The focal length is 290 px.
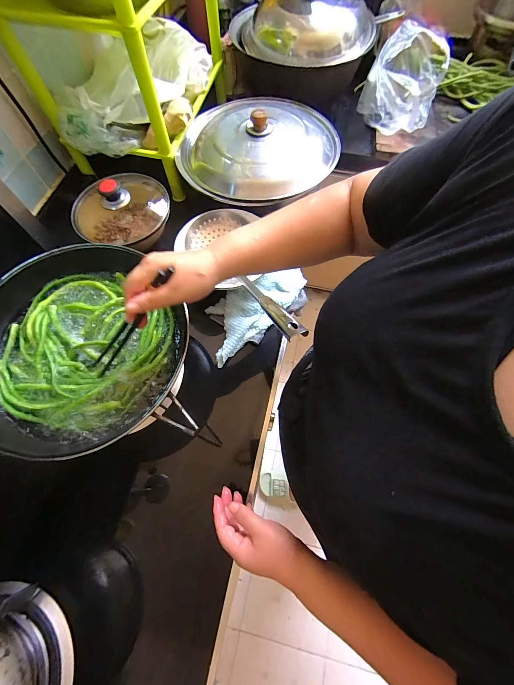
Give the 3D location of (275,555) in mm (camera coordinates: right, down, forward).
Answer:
(21, 239, 319)

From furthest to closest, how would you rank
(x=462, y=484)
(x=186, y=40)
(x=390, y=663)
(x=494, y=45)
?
1. (x=494, y=45)
2. (x=186, y=40)
3. (x=390, y=663)
4. (x=462, y=484)

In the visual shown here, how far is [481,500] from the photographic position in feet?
0.518

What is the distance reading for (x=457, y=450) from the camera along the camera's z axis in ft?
0.566

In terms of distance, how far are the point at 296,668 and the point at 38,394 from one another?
1.278 metres

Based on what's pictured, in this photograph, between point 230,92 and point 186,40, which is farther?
point 230,92

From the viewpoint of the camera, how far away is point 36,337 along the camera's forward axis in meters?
0.441

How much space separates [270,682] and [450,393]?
1352mm

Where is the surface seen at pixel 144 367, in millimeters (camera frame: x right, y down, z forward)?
(-166, 36, 420)

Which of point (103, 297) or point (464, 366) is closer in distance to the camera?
point (464, 366)

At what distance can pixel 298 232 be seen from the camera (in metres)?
0.344

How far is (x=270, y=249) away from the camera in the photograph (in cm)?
34.1

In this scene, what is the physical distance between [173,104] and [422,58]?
2.276ft

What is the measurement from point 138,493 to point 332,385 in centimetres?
105.0

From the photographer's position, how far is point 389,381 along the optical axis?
0.213 metres

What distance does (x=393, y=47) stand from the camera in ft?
2.305

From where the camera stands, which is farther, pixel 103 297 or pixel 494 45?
pixel 494 45

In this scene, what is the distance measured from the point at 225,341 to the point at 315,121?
1.740ft

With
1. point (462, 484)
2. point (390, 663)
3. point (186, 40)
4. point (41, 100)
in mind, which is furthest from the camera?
point (186, 40)

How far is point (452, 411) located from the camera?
180 mm

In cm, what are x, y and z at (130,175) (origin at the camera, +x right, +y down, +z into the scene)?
(-27.0, -35.6, 60.9)

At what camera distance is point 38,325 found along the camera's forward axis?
0.447 m

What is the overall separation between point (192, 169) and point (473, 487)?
0.679 metres
